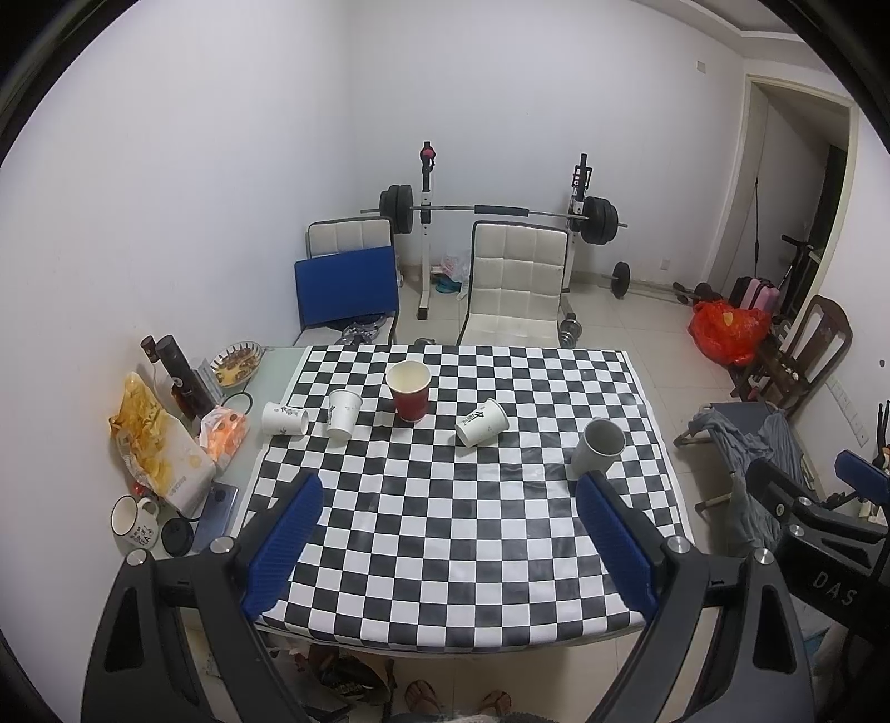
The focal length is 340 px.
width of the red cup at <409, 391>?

The breadth of the red cup at <409, 391> is about 76 mm.

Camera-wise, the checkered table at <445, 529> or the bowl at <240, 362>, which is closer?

In the comparison between the checkered table at <445, 529> and the bowl at <240, 362>, the closer to the camera is the checkered table.

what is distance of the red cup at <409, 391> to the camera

Looking through the camera, the red cup at <409, 391> is about 624 mm away.

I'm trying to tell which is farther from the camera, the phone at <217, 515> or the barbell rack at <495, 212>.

Out of the phone at <217, 515> and the barbell rack at <495, 212>, the one further from the camera is the barbell rack.

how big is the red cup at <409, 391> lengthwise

The overall length of the red cup at <409, 391> works out to 124 mm.

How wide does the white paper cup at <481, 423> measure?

The white paper cup at <481, 423> is approximately 98 mm in width.

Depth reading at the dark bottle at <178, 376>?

The distance between the lens and the dark bottle at <178, 376> is 551 mm.

